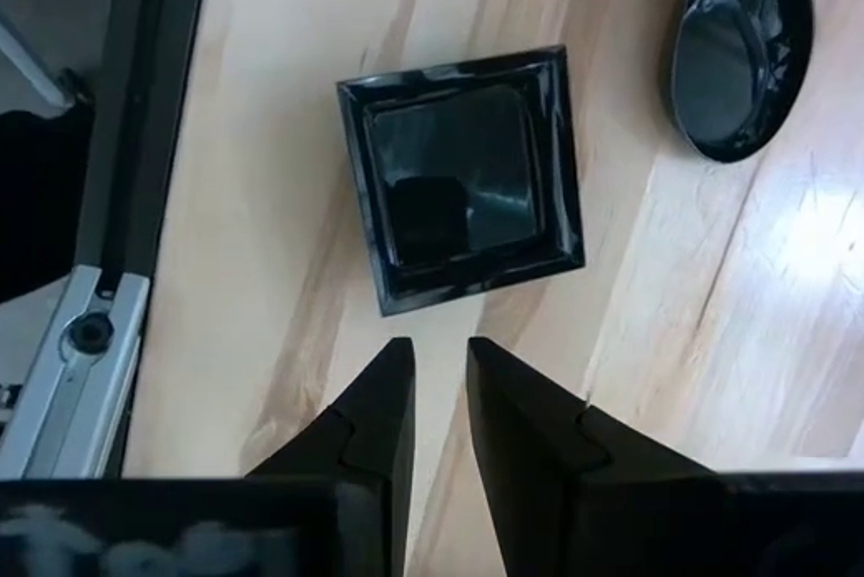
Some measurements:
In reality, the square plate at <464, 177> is 60 mm wide.
